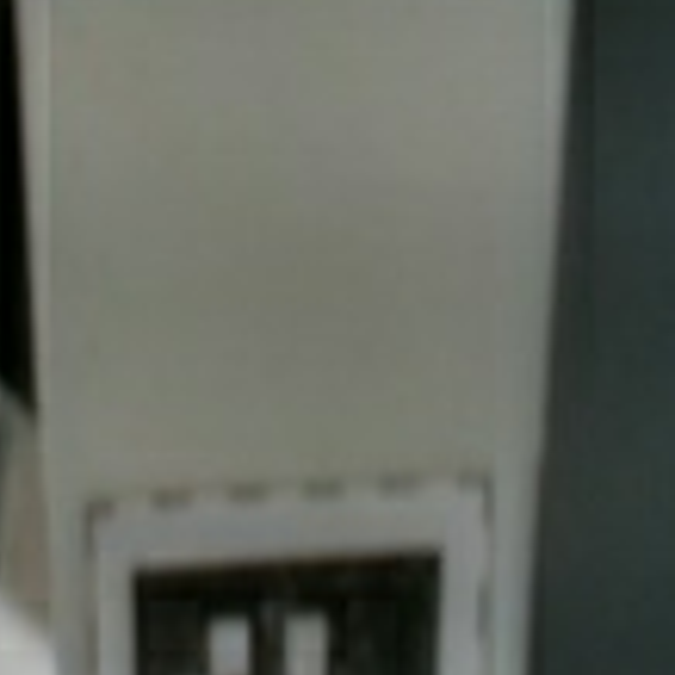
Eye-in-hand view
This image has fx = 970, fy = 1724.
What's the as-the-crow-flies distance from the spot at pixel x=671, y=151 to the spot at pixel x=640, y=21 in inches? Digits only.
=> 0.5
Determine the distance from the spot at pixel x=659, y=554 to the spot at pixel x=647, y=498. In inches, please. Digits only.
=> 0.3
How far off is the spot at pixel x=659, y=554 from whoever took this picture in inches? Digits only.
=> 7.1
For this image, is the spot at pixel x=671, y=151 less than 3 inches away from the camera? Return a boolean.
=> false
How far off is the spot at pixel x=640, y=21 from whoever took this picture in inches? Digits only.
=> 6.4
